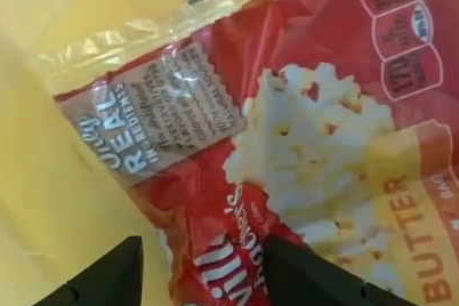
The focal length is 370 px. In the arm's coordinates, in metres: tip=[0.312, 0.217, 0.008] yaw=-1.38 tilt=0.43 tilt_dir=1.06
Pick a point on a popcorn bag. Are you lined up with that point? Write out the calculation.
Popcorn bag: pixel (328, 207)
Going straight down, the gripper lands at: (211, 255)
Error right in the picture ≈ 0.031 m
Error up in the picture ≈ 0.015 m
Picture right, in the arm's axes = (cos(yaw), sin(yaw)) = (cos(-1.38), sin(-1.38)) = (0.190, -0.982)
Picture up, in the arm's axes = (-sin(yaw), cos(yaw)) = (0.982, 0.190)
Move = error right · picture right + error up · picture up = 0.031 · (0.190, -0.982) + 0.015 · (0.982, 0.190) = (0.021, -0.028) m
New position = tip + move = (0.312, 0.217) + (0.021, -0.028) = (0.333, 0.189) m
Length of the move = √(0.021² + (-0.028)²) = 0.035 m
Lined up (within 0.02 m)? 0.035 ≥ 0.02, so no
